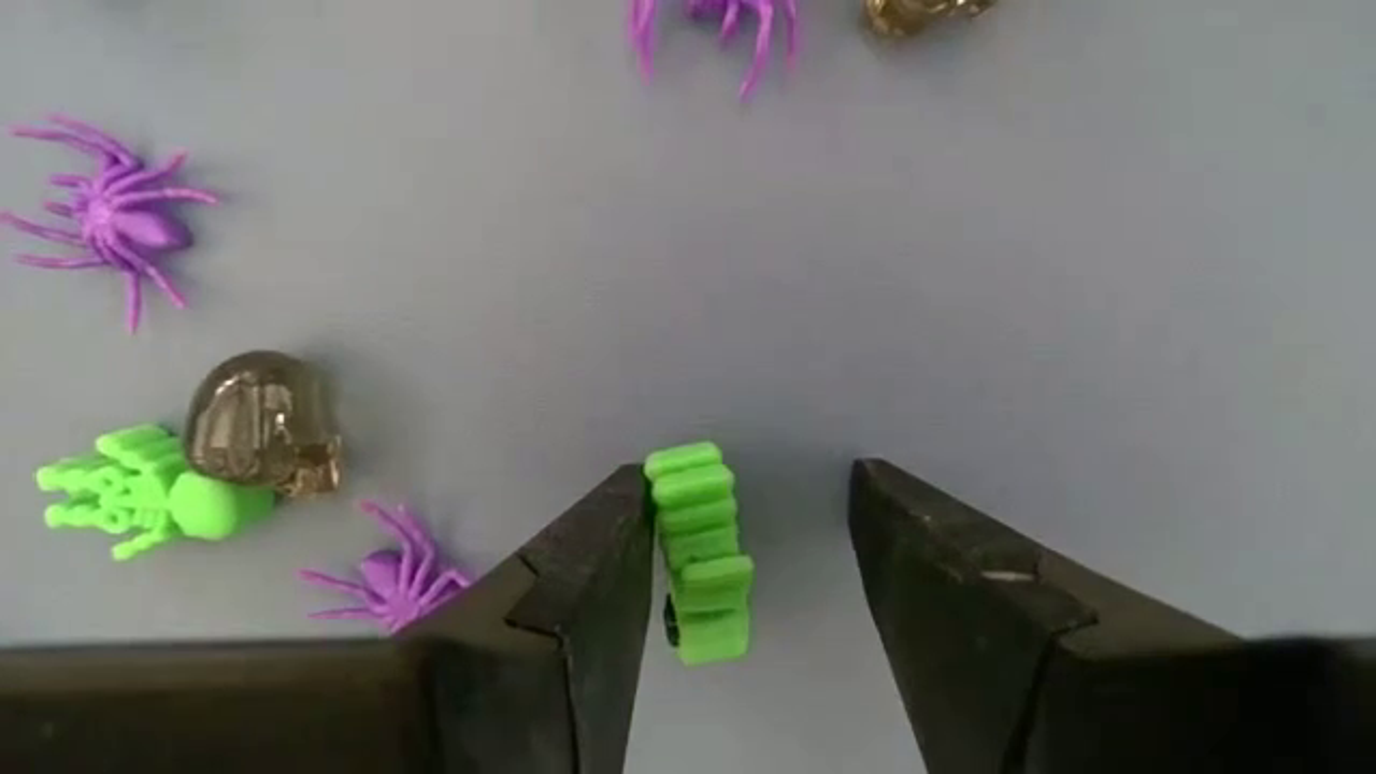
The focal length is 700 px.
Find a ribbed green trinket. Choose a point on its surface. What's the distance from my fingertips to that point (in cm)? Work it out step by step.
Where the fingertips would meet: pixel (751, 506), depth ~ 10.9 cm
Ribbed green trinket: pixel (699, 547), depth ~ 10.1 cm
Forward = object depth - fingertip depth = 10.1 - 10.9 = -0.8 cm
Right of the fingertips ~ -0.8 cm
Down from the fingertips ~ 0.4 cm
Straight-line distance = sqrt(forward**2 + right**2 + down**2) = sqrt((-0.8)**2 + (-0.8)**2 + 0.4**2) = 1.2 cm
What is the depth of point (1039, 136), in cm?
9.4
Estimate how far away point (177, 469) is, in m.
0.110
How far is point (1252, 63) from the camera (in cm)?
8.9
